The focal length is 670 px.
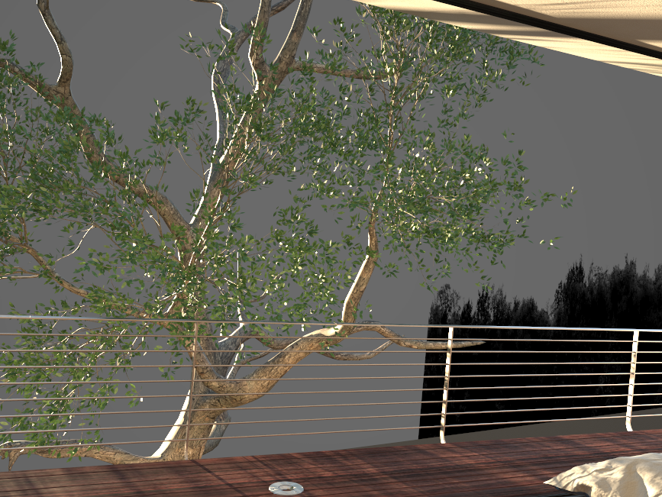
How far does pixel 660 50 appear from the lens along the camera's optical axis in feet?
11.5

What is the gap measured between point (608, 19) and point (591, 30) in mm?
335

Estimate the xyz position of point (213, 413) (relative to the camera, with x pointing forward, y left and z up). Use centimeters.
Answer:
(1152, 194, -274)

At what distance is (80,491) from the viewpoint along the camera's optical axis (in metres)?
3.33

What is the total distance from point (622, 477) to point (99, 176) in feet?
20.1

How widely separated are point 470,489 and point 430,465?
0.38m

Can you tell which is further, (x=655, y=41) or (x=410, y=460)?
(x=410, y=460)

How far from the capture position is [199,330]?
6.65 m

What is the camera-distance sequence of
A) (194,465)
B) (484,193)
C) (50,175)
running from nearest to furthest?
1. (194,465)
2. (50,175)
3. (484,193)

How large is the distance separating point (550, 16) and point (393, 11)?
435cm

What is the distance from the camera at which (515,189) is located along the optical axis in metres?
6.51

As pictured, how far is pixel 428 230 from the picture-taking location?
7001 mm

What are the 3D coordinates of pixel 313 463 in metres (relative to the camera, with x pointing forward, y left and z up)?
(3.89, 0.10, -1.22)

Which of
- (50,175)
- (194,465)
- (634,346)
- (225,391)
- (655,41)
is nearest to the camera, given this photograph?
(655,41)

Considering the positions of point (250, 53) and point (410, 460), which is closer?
point (410, 460)

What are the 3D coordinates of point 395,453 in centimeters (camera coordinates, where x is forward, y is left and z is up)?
(413, -39, -125)

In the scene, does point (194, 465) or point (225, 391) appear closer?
point (194, 465)

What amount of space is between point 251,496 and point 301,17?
29.7ft

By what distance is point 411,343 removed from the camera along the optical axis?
38.8ft

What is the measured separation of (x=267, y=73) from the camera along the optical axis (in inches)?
443

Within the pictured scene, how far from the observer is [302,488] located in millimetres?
3504

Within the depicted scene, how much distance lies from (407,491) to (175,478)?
119 cm

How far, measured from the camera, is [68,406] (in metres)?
6.69
